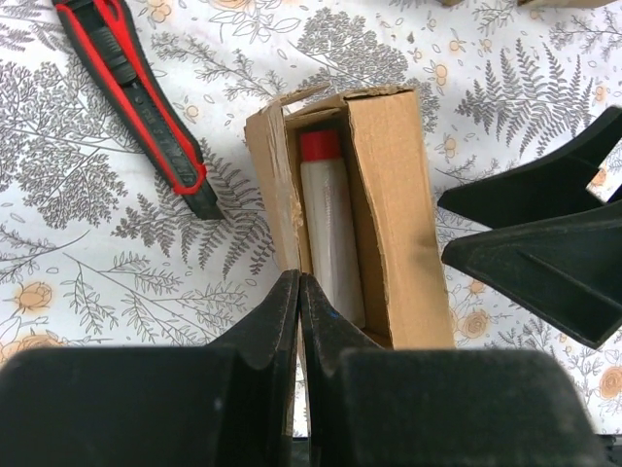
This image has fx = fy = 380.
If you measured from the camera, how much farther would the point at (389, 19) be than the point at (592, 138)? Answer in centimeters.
5.8 cm
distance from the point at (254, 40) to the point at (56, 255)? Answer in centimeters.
19.8 cm
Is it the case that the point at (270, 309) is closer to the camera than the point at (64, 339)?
Yes
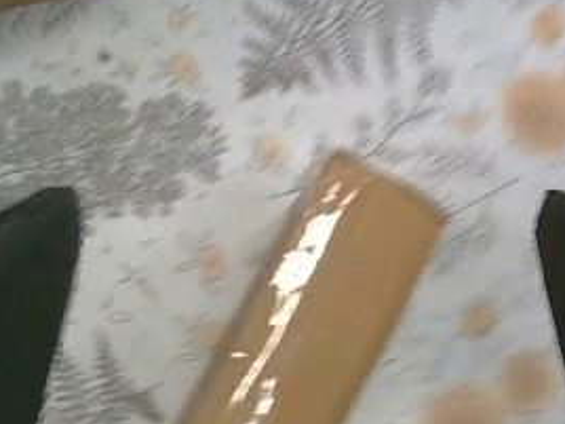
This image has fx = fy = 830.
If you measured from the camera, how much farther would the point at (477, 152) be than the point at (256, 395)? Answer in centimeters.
14.5 cm
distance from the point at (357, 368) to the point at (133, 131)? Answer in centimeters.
16.7 cm
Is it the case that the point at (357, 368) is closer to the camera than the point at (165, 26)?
Yes
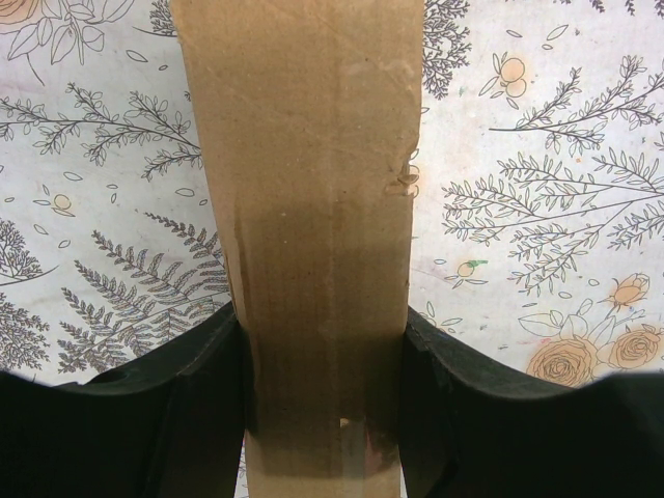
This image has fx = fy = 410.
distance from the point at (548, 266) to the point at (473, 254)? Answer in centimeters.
4.0 cm
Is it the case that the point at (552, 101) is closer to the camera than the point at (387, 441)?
No
